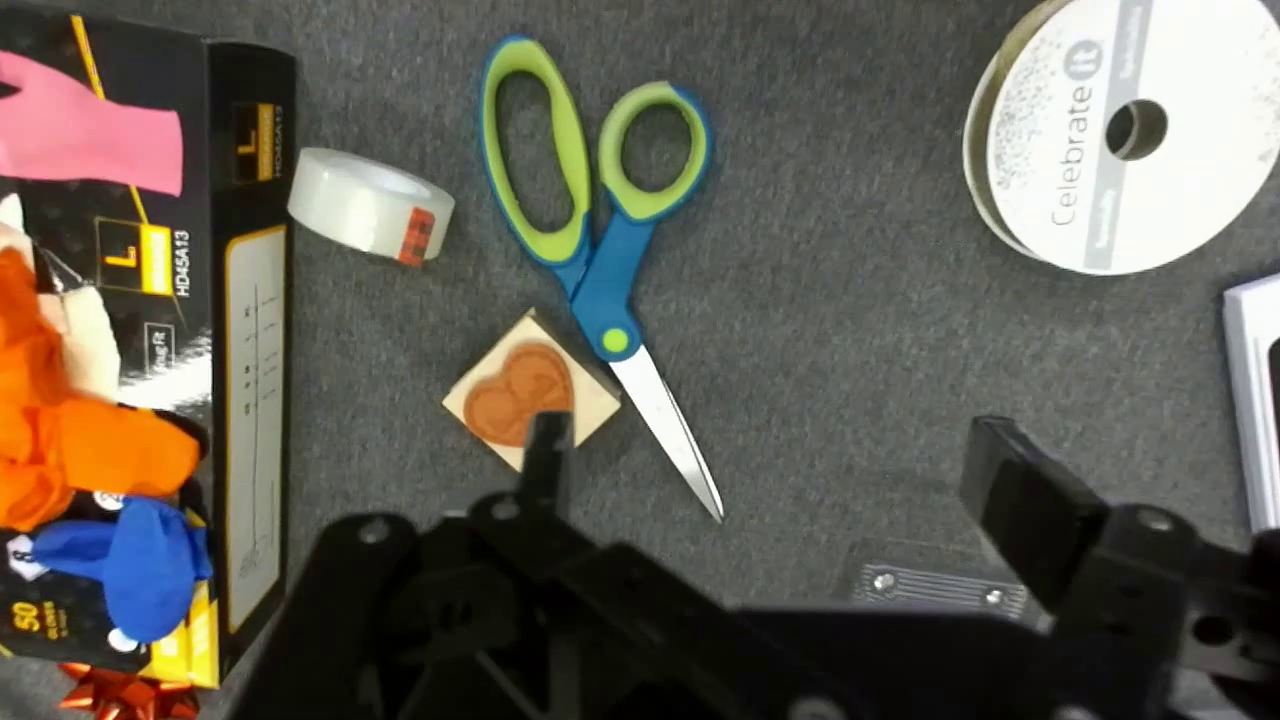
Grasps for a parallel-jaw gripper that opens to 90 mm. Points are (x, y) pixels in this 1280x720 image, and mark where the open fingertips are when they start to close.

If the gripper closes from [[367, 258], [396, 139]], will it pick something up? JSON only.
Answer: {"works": true}

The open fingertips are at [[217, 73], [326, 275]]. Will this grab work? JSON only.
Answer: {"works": false, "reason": "slips"}

